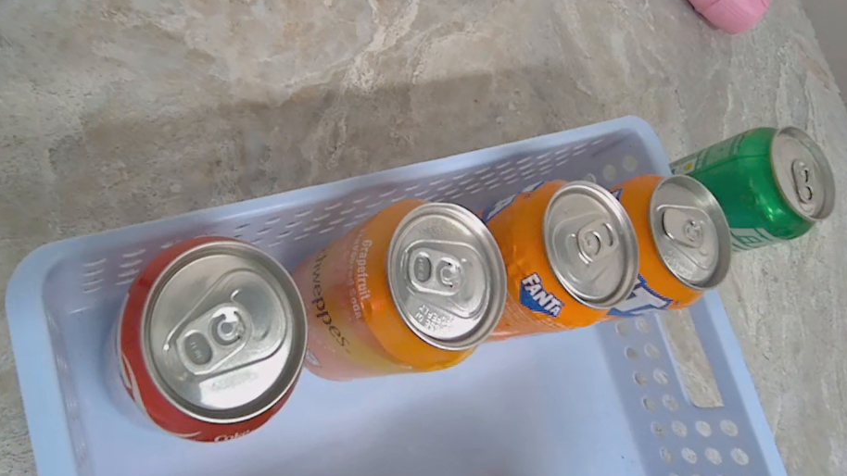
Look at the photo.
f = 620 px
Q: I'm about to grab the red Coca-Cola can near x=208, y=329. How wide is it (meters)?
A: Something like 0.059 meters.
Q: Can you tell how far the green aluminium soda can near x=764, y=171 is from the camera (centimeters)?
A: It's about 34.4 centimeters away.
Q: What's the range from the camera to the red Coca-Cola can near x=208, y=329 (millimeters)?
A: I'd say 193 millimeters.
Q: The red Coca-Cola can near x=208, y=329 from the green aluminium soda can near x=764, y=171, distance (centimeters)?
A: Close to 31.5 centimeters.
